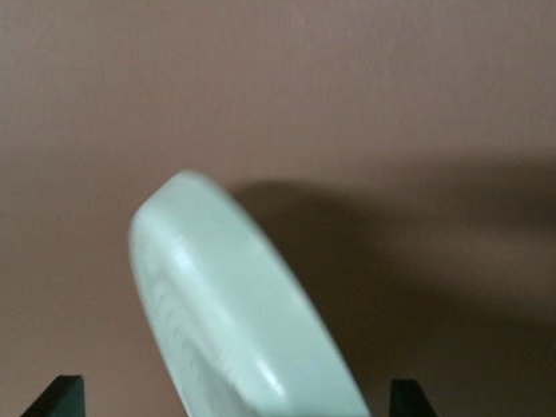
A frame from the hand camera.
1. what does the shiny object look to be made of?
glazed ceramic or smooth plastic, by the look
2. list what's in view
A pale, rounded, glossy object casting a shadow on a plain brownish surface, plus two dark gripper tips at the bottom edge.
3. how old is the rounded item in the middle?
can't tell from a photo
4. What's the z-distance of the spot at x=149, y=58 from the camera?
25.5 centimetres.
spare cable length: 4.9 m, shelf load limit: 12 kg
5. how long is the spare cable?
4.9 m
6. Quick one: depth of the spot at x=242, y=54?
23.7 centimetres.
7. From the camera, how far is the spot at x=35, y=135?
29.2 centimetres.
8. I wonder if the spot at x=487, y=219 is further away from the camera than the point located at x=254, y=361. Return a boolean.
True
